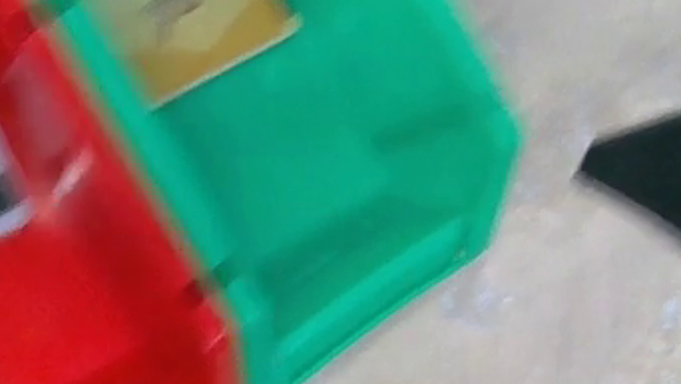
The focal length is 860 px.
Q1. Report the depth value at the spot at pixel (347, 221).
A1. 0.349 m or so.

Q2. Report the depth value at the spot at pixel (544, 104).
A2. 0.407 m or so.

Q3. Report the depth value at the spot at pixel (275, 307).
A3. 0.312 m or so.

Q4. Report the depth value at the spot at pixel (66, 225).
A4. 0.299 m or so.

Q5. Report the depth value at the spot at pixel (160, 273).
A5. 0.243 m or so.

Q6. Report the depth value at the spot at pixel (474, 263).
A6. 0.382 m or so.

